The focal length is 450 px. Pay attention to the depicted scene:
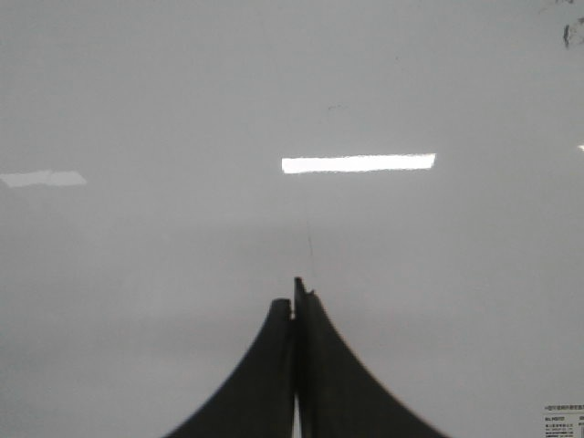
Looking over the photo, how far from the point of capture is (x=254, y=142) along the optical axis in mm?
318

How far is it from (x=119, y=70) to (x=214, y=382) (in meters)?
0.236

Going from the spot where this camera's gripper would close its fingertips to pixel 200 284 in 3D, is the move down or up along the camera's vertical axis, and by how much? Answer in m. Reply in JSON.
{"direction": "down", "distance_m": 0.023}

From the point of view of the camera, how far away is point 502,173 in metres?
0.312

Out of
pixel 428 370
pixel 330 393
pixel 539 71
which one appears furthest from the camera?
pixel 428 370

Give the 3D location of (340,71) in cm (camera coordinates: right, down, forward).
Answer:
(3.6, -9.5, 31.2)

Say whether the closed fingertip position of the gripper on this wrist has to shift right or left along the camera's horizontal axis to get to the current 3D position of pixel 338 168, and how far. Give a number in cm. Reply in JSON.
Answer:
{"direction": "right", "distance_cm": 3.2}

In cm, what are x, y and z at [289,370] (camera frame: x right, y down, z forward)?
(0.0, 3.0, 8.4)

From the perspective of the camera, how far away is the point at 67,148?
1.080 ft

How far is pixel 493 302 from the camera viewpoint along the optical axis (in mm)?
323

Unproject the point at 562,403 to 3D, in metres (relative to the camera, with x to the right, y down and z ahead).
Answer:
(0.201, 0.144, 0.333)

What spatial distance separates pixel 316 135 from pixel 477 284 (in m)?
0.156

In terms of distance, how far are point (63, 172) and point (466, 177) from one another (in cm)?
28.8

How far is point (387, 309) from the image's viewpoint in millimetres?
324

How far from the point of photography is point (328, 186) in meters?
0.316

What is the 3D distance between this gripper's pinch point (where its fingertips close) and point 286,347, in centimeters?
3.0

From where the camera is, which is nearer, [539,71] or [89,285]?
[539,71]

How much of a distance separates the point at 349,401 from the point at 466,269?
0.276 meters

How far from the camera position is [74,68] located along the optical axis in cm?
32.5

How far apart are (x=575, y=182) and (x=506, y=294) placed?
0.090m

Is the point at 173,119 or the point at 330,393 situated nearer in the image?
the point at 330,393

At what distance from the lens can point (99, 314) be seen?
1.101ft

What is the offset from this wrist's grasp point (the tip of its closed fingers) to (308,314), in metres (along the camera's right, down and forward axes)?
(0.001, -0.008, -0.016)

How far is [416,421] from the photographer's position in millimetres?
65

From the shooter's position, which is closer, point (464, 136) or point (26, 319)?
point (464, 136)

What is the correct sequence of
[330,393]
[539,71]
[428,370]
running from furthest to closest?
1. [428,370]
2. [539,71]
3. [330,393]

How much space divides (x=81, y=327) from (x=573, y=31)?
40.5 centimetres
